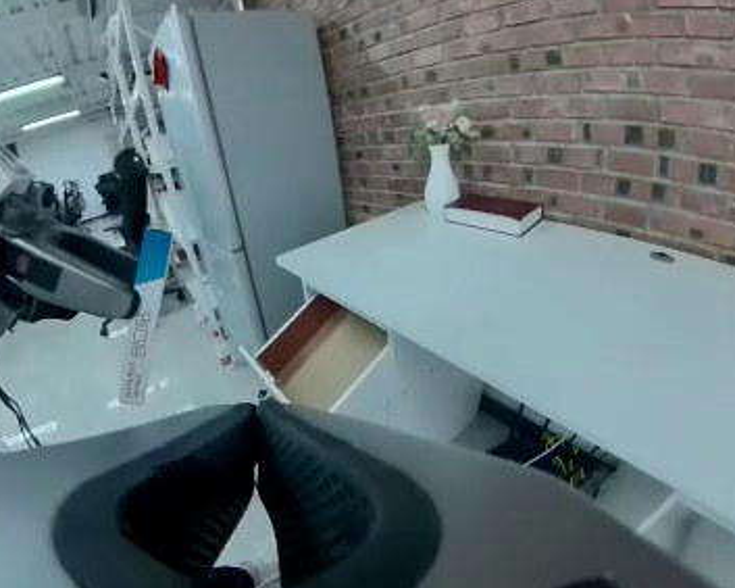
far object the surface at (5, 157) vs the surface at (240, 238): surface at (240, 238)
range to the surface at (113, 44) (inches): 45.9
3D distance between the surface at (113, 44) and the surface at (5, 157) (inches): 88.0
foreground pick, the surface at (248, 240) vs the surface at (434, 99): surface at (434, 99)
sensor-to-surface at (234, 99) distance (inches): 34.6
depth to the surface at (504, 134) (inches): 34.7
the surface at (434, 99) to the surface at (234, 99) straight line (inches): 26.9
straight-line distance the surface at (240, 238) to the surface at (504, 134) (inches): 37.2
